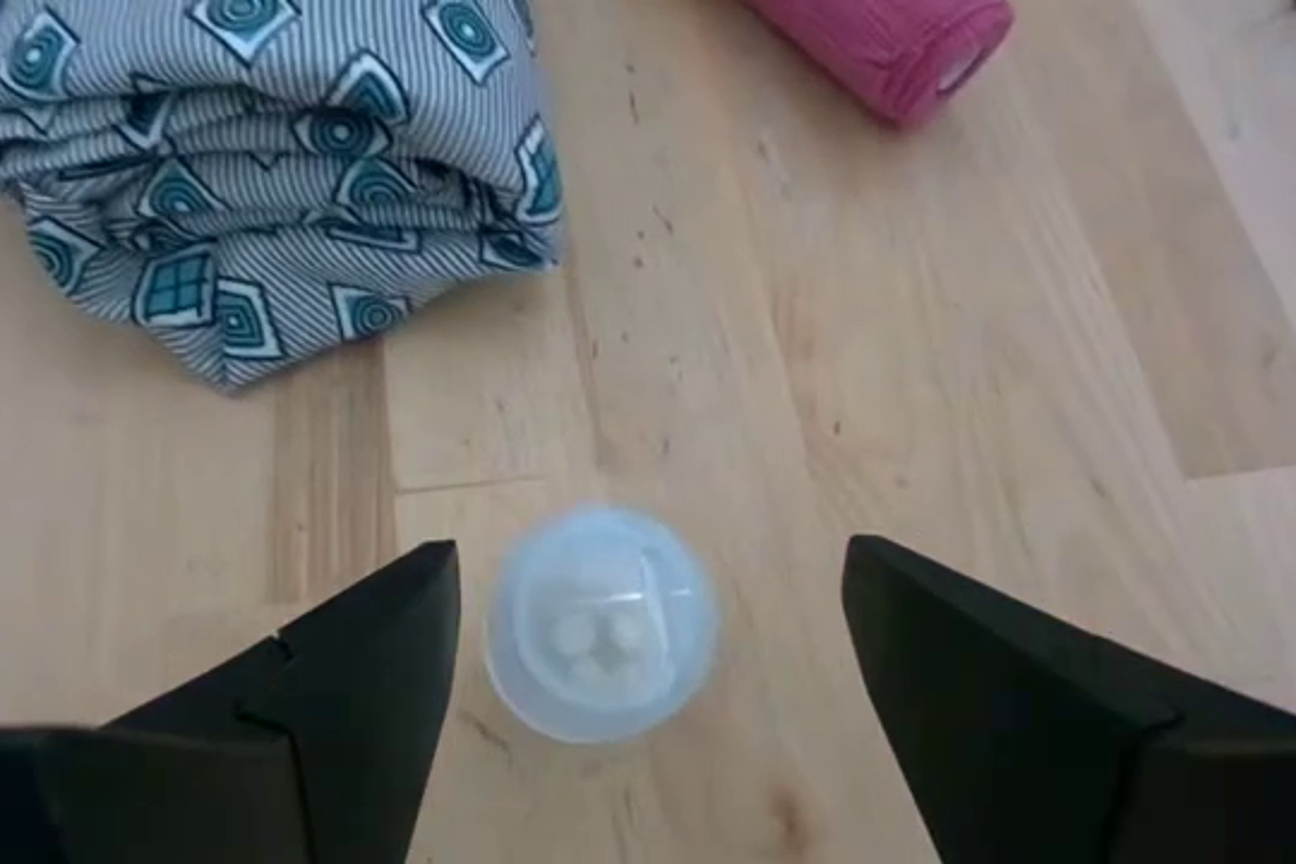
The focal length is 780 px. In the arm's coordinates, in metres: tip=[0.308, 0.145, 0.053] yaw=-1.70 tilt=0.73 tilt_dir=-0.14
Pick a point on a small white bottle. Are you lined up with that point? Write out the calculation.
Small white bottle: at (601, 622)
Spot straight below the gripper: (650, 571)
Offset right in the picture ≈ -0.007 m
Offset up in the picture ≈ -0.007 m
Picture right, in the arm's axes = (cos(yaw), sin(yaw)) = (cos(-1.70), sin(-1.70)) = (-0.129, -0.992)
Picture up, in the arm's axes = (-sin(yaw), cos(yaw)) = (0.992, -0.129)
Move = offset right · picture right + offset up · picture up = -0.007 · (-0.129, -0.992) + (-0.007) · (0.992, -0.129) = (-0.006, 0.008) m
Target = tip + move = (0.308, 0.145) + (-0.006, 0.008) = (0.302, 0.153) m
Distance to move = √((-0.006)² + 0.008²) = 0.010 m
Lined up (within 0.02 m)? 0.010 < 0.02, so yes
